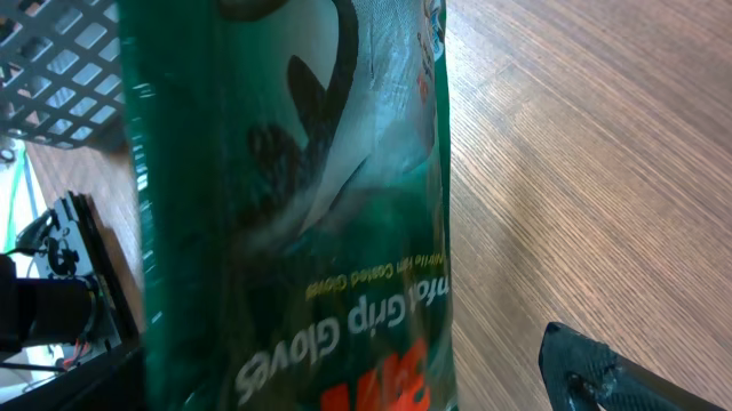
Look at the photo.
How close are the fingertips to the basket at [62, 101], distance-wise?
The basket is 41.9 cm away.
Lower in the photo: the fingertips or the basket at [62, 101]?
In the photo, the fingertips appear lower than the basket at [62, 101].
